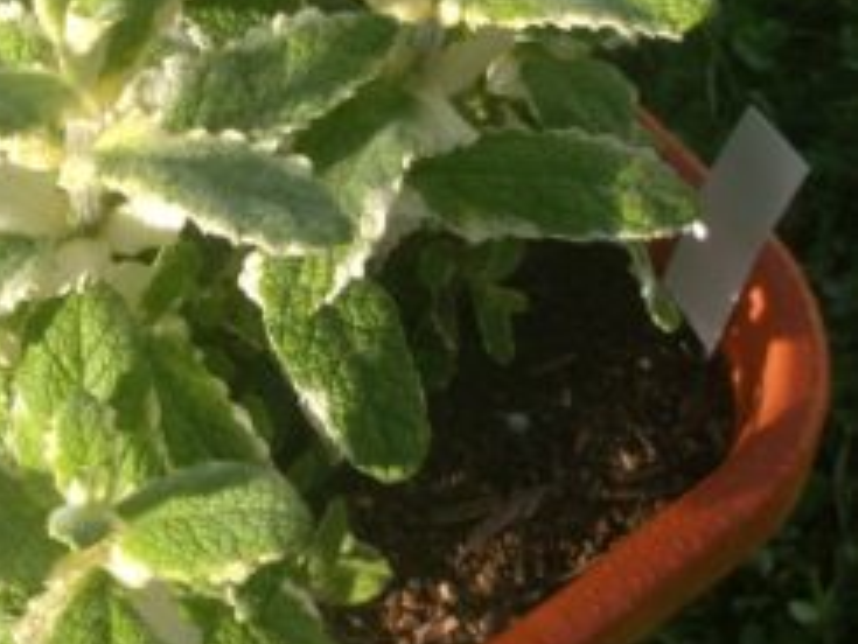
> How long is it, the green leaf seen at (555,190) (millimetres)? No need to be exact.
~51 mm
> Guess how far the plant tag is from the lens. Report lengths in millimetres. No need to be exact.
~796 mm
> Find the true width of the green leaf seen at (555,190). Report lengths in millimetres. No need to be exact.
~19 mm
